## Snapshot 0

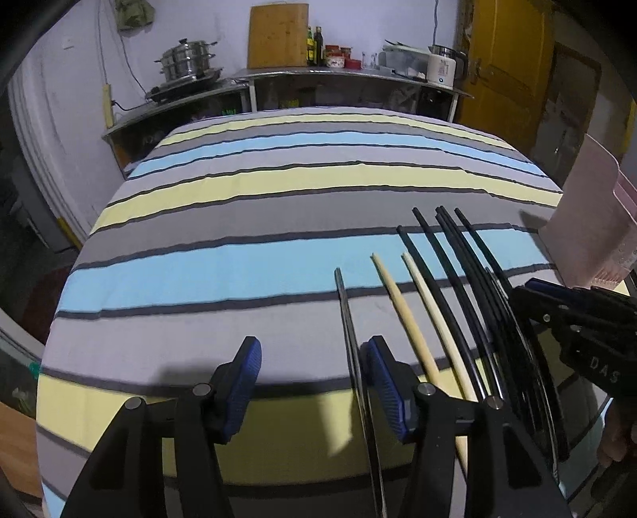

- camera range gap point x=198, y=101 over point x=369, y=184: 59.9 cm
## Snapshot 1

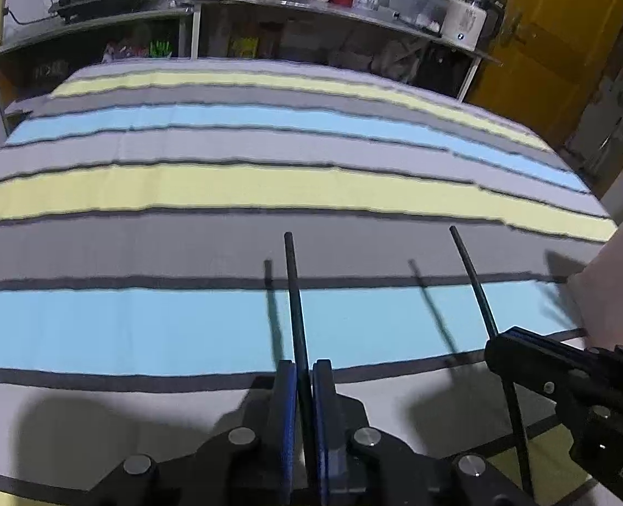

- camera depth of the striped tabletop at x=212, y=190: 20.6 cm
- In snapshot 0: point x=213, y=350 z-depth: 12.1 cm
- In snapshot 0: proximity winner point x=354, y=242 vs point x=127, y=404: point x=127, y=404
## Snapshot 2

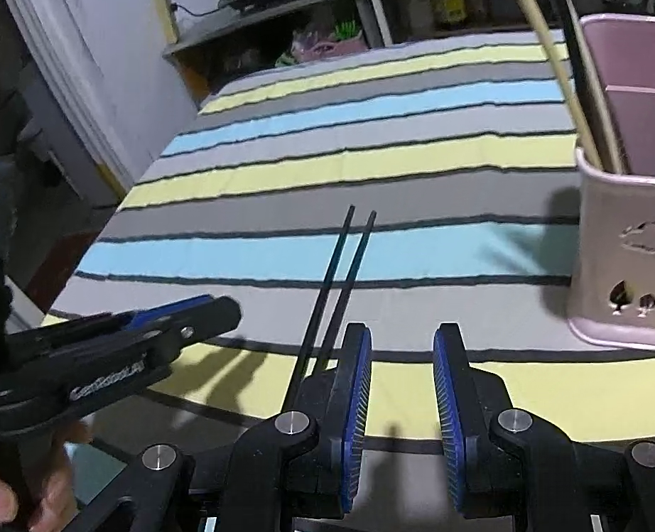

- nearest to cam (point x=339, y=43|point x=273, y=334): point x=273, y=334
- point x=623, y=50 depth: 16.0 cm
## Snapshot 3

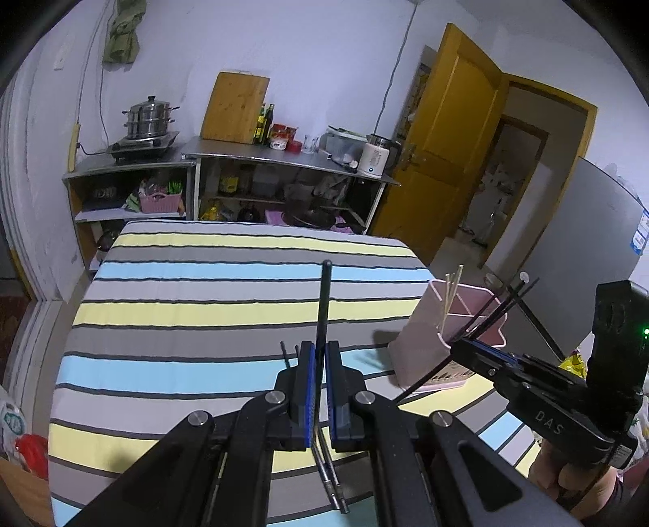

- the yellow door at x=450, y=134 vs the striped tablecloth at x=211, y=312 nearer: the striped tablecloth
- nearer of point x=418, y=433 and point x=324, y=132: point x=418, y=433
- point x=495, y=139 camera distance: 233.3 cm
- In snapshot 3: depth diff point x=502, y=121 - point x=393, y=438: 204.2 cm
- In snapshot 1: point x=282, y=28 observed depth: 114.7 cm
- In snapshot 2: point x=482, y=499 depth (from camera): 6.6 cm
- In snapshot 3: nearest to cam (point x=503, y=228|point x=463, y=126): point x=463, y=126
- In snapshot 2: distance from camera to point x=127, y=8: 113.3 cm
